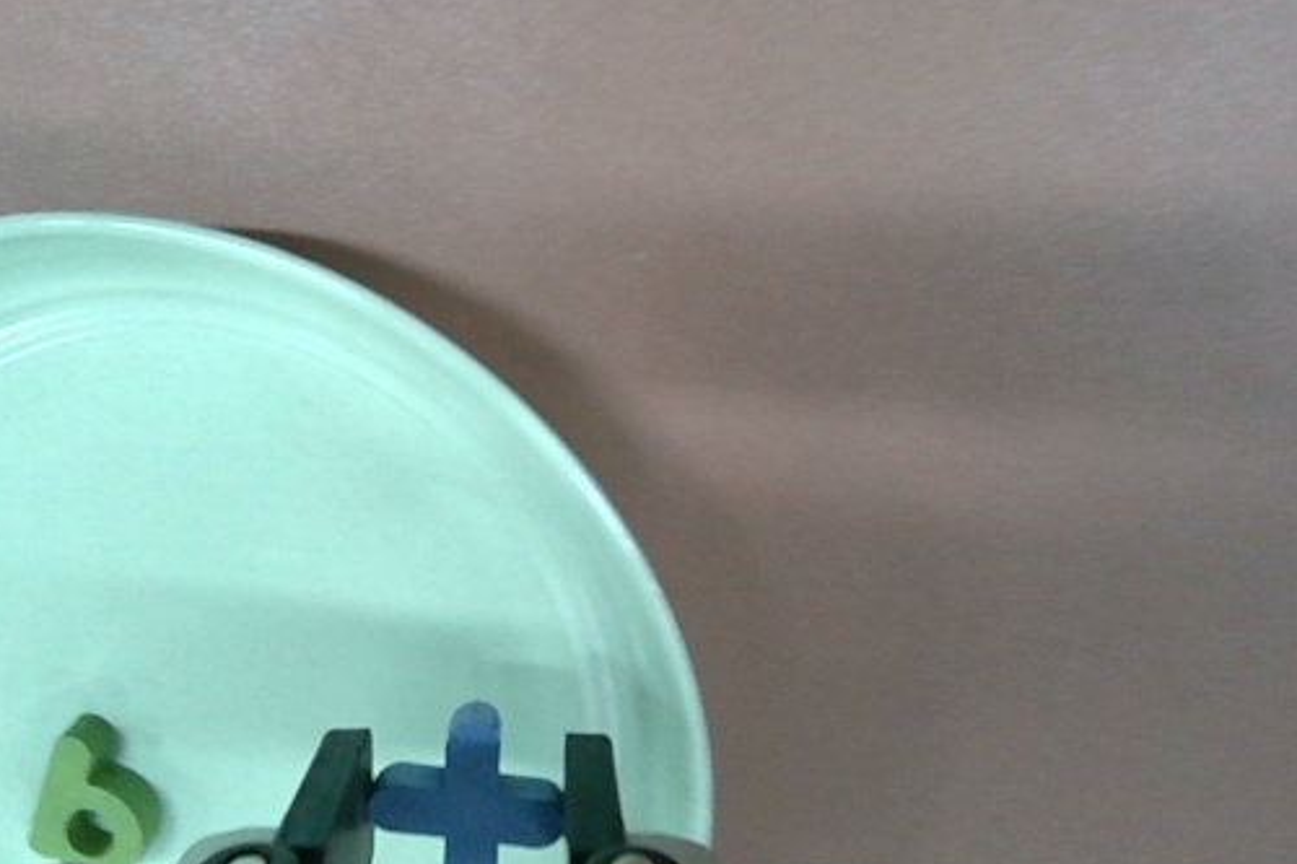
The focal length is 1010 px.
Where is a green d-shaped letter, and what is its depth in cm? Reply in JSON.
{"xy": [89, 795], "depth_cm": 20.2}
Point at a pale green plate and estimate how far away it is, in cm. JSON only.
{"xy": [79, 465], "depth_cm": 19.0}
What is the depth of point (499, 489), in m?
0.18
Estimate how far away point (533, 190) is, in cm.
16.9
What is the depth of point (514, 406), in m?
0.15
